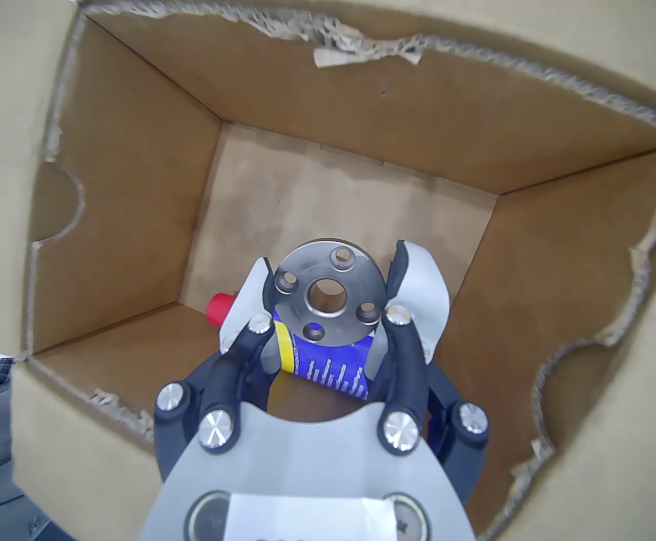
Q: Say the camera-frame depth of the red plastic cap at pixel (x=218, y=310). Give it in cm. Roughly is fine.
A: About 23 cm.
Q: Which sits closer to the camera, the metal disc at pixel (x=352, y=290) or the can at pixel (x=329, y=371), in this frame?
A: The metal disc.
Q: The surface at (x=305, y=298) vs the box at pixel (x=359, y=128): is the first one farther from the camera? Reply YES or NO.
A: NO.
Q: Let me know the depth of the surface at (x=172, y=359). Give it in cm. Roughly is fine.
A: About 20 cm.
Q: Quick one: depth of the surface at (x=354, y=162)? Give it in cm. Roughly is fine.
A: About 23 cm.
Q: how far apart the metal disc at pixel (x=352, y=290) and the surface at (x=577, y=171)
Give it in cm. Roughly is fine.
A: About 15 cm.
